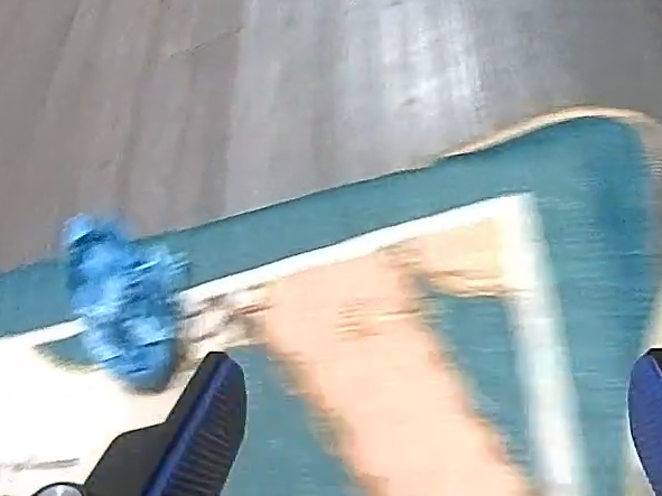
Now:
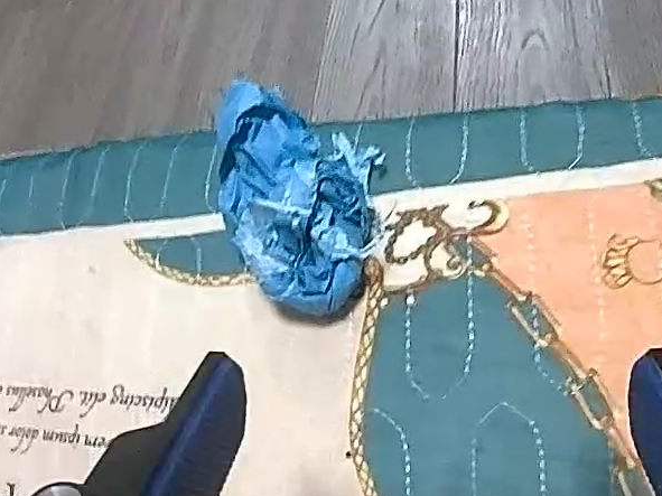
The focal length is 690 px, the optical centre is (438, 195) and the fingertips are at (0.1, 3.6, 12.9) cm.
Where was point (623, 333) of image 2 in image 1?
[359, 377]
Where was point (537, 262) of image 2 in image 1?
[296, 328]
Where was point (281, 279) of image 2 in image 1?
[111, 363]
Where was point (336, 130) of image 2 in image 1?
[157, 241]
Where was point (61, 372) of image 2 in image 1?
out of view
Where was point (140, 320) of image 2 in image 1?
[46, 404]
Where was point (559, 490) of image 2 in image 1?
out of view
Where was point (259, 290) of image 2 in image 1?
[108, 372]
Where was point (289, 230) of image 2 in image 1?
[109, 327]
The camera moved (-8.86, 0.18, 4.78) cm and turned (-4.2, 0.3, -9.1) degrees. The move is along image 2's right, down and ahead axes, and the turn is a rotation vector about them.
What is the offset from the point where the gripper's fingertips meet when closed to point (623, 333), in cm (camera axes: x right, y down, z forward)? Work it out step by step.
Match in image 1: (359, 377)
Lens distortion: small
Without the rotation = (359, 377) rotated by (4.2, -0.3, 9.1) degrees = (333, 309)
Disparity in x = 333 - 623 = -290 px
Pixels from centre = 333 - 438 = -105 px
Depth = (focal length * move right - pixels from centre * move ahead) / disparity = (690 * (-8.86) - (-105) * 4.78) / (-290) = (-6113.4 - (-501.9)) / (-290) = -5611.5 / (-290) = 19.4 cm
Right of the camera ~ 5.4 cm
Down from the camera ~ 4.0 cm
Offset = (right, down, depth) - fingertips = (5.4, 4.0, 19.4) - (0.1, 3.6, 12.9) = (5.3, 0.4, 6.5) cm
Is that point where the fingertips would close? no
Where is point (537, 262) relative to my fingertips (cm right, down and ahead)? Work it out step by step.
Match in image 1: (296, 328)
Lens distortion: small
Without the rotation = (296, 328) rotated by (4.2, -0.3, 9.1) degrees = (279, 252)
Disparity in x = 279 - 537 = -258 px
Pixels from centre = 279 - 438 = -159 px
Depth = (focal length * move right - pixels from centre * move ahead) / disparity = (690 * (-8.86) - (-159) * 4.78) / (-258) = (-6113.4 - (-760.02)) / (-258) = -5353.38 / (-258) = 20.7 cm
Right of the camera = (x - centre x) * depth / focal length = (537 - 438) * 20.7 / 690 = 3.0 cm
Down from the camera = (y - centre y) * depth / focal length = (262 - 195) * 20.7 / 690 = 2.0 cm
Offset = (right, down, depth) - fingertips = (3.0, 2.0, 20.7) - (0.1, 3.6, 12.9) = (2.9, -1.6, 7.8) cm
Is that point where the fingertips would close? no
